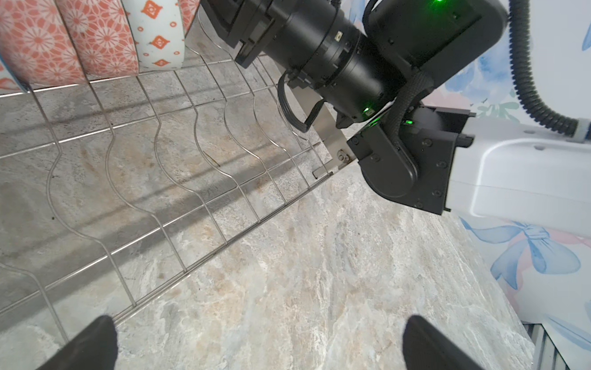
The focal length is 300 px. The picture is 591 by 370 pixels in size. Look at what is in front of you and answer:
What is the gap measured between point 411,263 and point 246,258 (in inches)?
10.41

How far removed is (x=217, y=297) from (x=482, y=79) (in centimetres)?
55.7

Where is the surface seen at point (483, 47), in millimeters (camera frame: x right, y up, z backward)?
(114, 80, -191)

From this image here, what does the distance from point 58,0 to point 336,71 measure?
189mm

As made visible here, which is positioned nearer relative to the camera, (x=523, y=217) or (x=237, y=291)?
(x=523, y=217)

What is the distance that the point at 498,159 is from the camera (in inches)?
8.29

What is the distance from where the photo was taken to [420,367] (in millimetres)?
94

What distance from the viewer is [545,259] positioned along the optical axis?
579mm

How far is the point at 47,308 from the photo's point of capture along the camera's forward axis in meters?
0.191

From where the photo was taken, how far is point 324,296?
0.337 metres

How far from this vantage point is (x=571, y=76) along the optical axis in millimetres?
482

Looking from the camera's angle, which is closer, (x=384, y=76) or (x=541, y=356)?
(x=384, y=76)

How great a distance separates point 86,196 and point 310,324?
0.236 meters

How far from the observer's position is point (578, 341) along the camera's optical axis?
1.937 ft

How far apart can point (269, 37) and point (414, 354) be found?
0.186 m

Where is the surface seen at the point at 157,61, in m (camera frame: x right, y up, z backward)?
(-0.110, 0.092, -0.219)

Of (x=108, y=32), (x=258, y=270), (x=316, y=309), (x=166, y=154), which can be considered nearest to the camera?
(x=108, y=32)

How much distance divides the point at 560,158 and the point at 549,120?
25mm

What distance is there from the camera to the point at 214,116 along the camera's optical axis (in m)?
0.330

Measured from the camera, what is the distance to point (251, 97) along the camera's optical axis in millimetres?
376

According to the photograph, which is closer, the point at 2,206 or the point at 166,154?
the point at 2,206

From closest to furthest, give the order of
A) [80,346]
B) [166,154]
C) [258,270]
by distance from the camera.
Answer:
[80,346] → [166,154] → [258,270]

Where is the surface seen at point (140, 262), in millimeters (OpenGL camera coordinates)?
(-127, -58, -235)
